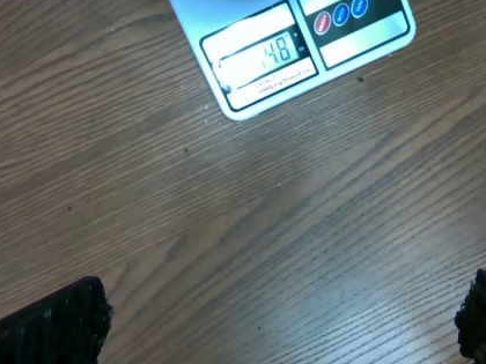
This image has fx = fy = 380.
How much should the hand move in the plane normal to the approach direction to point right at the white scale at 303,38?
0.8cm right and 3.7cm up.

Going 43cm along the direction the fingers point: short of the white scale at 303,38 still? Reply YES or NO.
NO.

